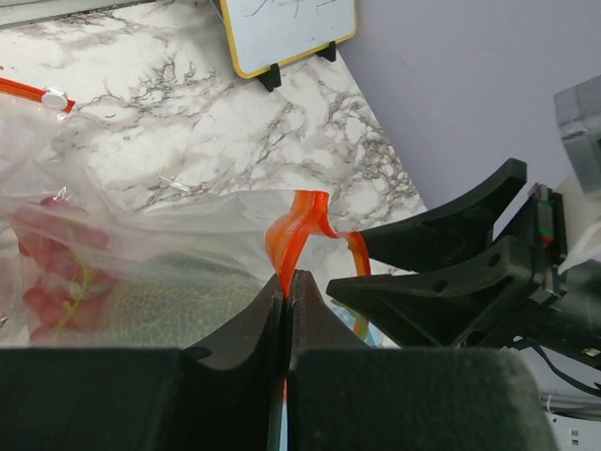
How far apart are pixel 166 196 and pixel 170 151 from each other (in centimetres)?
5.6

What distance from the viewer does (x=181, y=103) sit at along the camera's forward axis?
0.48 m

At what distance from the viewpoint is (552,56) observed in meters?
0.55

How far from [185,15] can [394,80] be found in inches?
14.58

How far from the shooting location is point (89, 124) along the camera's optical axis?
16.21 inches

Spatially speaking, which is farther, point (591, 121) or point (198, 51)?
point (198, 51)

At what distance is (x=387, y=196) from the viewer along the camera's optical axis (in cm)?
68.2

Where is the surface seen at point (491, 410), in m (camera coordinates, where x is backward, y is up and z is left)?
(-0.029, -0.014, -0.015)

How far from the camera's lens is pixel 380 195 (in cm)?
67.1

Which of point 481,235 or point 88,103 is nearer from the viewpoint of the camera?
point 481,235

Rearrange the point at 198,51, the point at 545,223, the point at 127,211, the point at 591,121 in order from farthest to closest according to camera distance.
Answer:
the point at 198,51, the point at 127,211, the point at 545,223, the point at 591,121

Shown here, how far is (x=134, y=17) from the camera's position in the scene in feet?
1.55

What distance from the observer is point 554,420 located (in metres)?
0.76

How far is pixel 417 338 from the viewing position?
9.13 inches

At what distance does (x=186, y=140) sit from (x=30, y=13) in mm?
192

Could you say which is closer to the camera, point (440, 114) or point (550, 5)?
point (550, 5)

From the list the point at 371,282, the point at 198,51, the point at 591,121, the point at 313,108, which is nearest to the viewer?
the point at 591,121

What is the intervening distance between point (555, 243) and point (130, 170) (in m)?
0.40

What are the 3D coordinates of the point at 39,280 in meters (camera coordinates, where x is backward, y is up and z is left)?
(-0.324, -0.045, 0.214)

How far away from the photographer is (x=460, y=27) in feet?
1.96

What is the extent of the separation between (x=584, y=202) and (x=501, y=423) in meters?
0.19

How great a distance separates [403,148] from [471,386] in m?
0.77

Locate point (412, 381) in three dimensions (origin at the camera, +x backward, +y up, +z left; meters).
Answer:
(-0.031, -0.013, -0.009)
